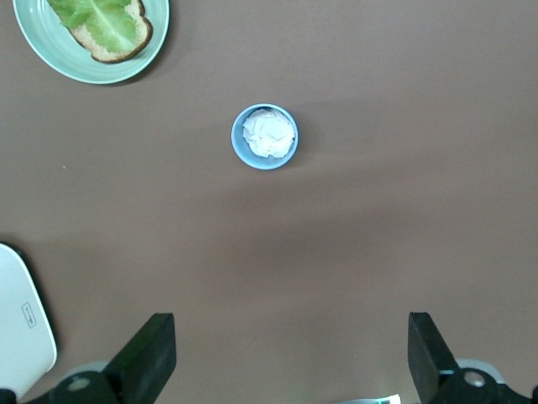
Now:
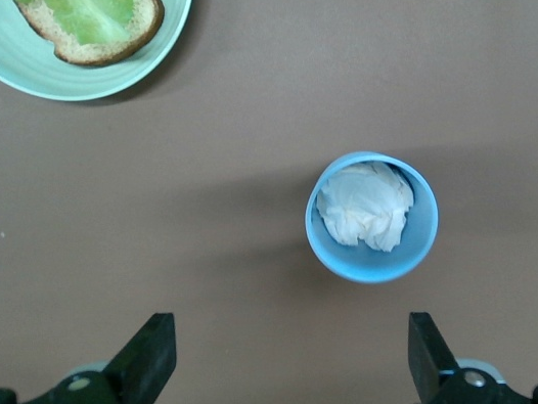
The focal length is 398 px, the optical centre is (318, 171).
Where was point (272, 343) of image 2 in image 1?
[230, 226]
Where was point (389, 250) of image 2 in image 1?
[283, 157]
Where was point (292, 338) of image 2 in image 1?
[241, 222]
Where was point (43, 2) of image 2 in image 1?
[83, 27]
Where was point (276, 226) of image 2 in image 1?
[227, 154]
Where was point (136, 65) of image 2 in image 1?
[138, 61]
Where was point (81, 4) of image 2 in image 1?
[107, 30]
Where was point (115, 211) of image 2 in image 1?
[130, 149]
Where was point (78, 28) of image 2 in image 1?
[106, 43]
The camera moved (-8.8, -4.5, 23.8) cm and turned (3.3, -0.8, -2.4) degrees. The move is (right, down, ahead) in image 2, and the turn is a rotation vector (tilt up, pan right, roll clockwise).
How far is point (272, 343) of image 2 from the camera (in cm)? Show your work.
In image 1: (230, 226)
Lens distortion: small
Without the rotation = (230, 226) rotated by (-3.3, 0.8, 2.4) degrees = (232, 246)
Disparity in y = 246 − 343 = -97 px
Pixels from centre = 246 − 171 = 75 px
Depth = (focal length × move down − pixels from centre × move ahead) / disparity = (398 × (-4.5) − 75 × 23.8) / (-97) = (-1791 − 1785) / (-97) = -3576 / (-97) = 36.9 cm
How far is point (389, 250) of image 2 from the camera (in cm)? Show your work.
In image 1: (283, 157)
Lens distortion: small
Without the rotation = (283, 157) rotated by (-3.3, 0.8, 2.4) degrees = (289, 179)
Disparity in x = 289 − 389 = -100 px
Pixels from centre = 289 − 318 = -29 px
Depth = (focal length × move right − pixels from centre × move ahead) / disparity = (398 × (-8.8) − (-29) × 23.8) / (-100) = (-3502.4 − (-690.2)) / (-100) = -2812.2 / (-100) = 28.1 cm
